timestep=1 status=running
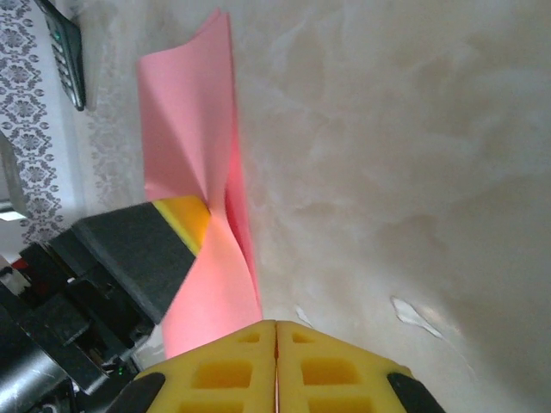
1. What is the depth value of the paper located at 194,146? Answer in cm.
around 20.5 centimetres
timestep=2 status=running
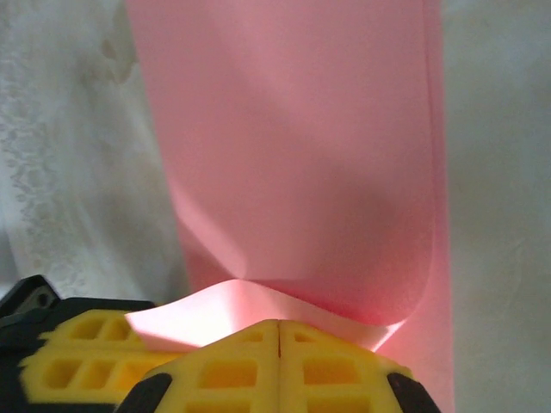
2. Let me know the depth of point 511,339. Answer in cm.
around 6.1 centimetres
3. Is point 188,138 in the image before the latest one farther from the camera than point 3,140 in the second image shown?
no
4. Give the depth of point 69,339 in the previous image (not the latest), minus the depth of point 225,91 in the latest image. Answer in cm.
4.0 centimetres
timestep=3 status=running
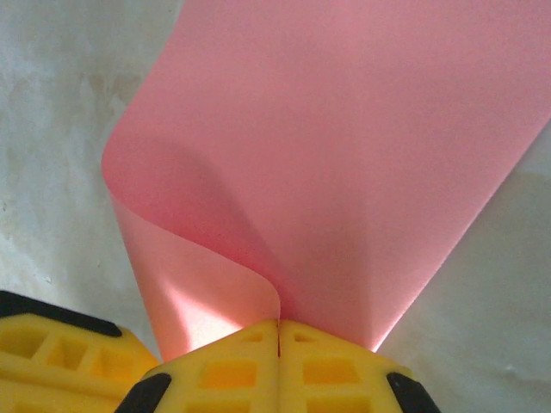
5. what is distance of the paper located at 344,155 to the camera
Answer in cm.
around 7.9 centimetres
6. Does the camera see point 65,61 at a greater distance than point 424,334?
yes
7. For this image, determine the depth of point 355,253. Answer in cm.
around 8.0 centimetres
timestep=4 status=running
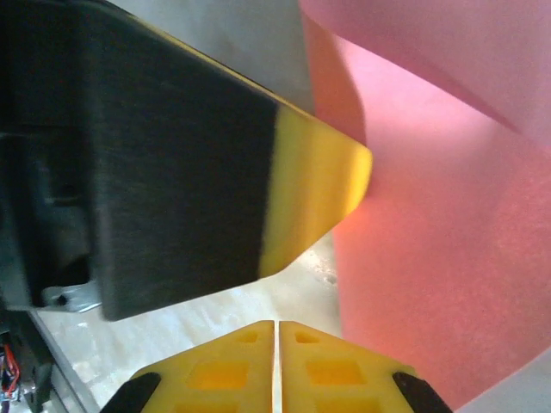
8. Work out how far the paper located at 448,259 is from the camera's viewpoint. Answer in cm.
around 8.5 centimetres
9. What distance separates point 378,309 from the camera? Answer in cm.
around 9.8 centimetres
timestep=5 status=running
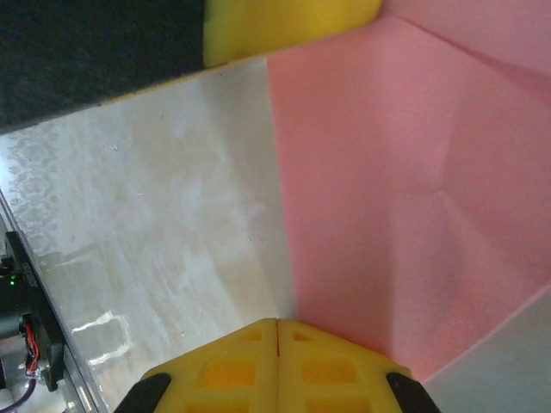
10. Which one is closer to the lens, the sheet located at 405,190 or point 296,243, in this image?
the sheet located at 405,190
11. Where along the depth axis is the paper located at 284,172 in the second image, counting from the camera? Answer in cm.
around 8.8 centimetres
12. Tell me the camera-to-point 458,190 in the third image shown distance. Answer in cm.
around 6.8 centimetres
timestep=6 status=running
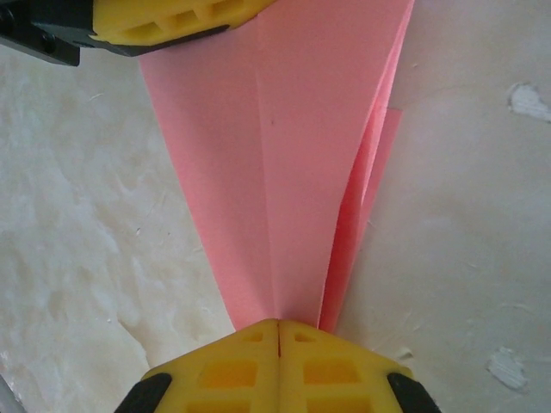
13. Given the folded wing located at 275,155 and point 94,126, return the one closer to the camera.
the folded wing located at 275,155
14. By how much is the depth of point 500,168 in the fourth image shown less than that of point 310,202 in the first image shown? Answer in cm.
5.4 centimetres
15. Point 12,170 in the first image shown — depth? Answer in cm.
around 18.3 centimetres
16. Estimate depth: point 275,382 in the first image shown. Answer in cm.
around 6.3 centimetres
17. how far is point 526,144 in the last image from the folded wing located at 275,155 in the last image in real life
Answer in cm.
around 5.8 centimetres
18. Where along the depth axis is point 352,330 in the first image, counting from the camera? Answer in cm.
around 12.1 centimetres
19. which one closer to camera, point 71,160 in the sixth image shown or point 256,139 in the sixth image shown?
point 256,139 in the sixth image shown
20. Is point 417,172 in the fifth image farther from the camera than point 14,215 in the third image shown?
no
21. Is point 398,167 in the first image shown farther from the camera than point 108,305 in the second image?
no
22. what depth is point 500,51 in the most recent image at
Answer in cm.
around 7.1 centimetres
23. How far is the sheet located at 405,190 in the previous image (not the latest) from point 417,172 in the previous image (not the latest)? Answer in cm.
around 0.4 centimetres
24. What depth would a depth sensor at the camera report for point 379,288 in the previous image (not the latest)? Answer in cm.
around 7.4 centimetres
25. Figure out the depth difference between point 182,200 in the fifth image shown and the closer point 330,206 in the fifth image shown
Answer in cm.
around 4.6 centimetres
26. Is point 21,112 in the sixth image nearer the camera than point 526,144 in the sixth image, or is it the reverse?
point 526,144 in the sixth image
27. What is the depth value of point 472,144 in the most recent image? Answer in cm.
around 7.3 centimetres
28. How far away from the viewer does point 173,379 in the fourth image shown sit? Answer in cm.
around 6.2 centimetres
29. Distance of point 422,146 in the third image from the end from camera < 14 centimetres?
yes
